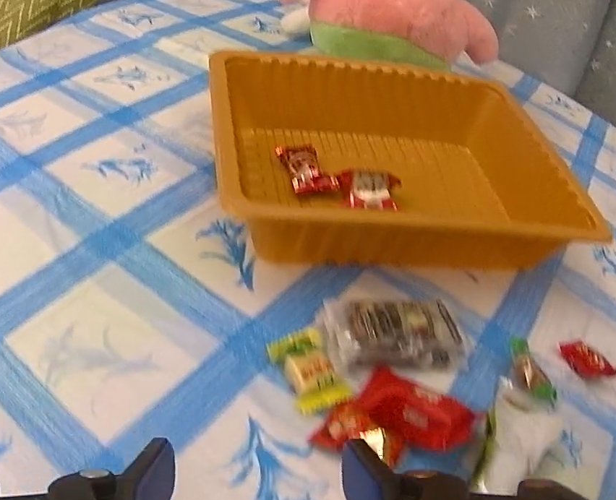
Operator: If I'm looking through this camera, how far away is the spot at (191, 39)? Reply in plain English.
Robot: Around 586 mm.
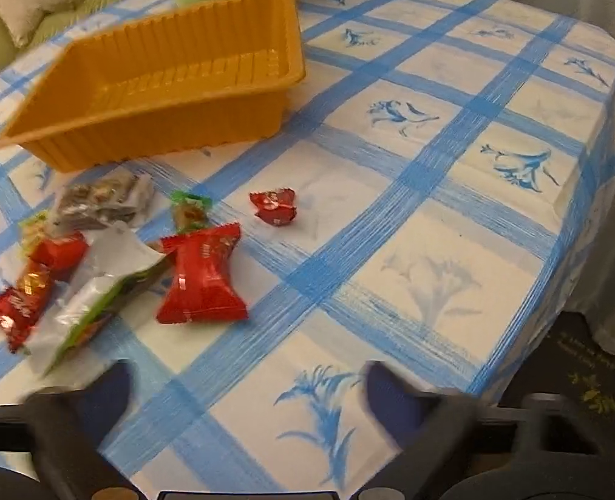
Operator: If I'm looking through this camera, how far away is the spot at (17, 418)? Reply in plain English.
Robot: Around 72 mm.
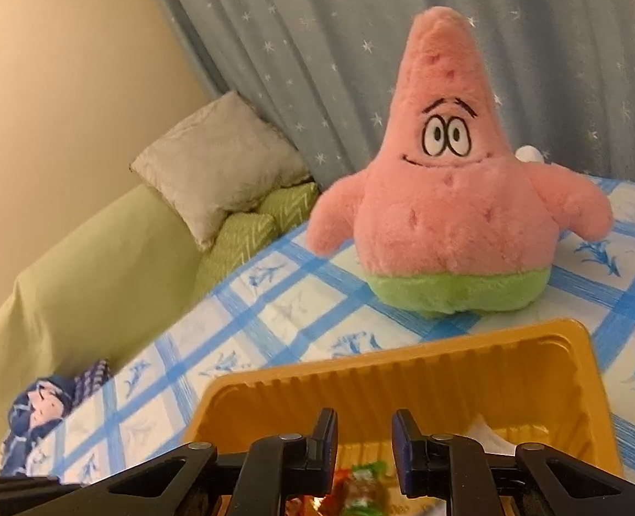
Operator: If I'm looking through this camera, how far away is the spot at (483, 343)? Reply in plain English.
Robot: Around 217 mm.
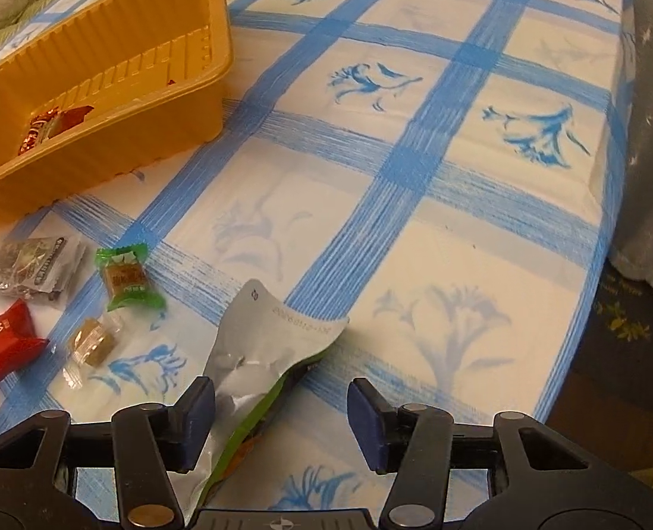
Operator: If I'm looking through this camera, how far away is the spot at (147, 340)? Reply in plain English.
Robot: Around 213 mm.
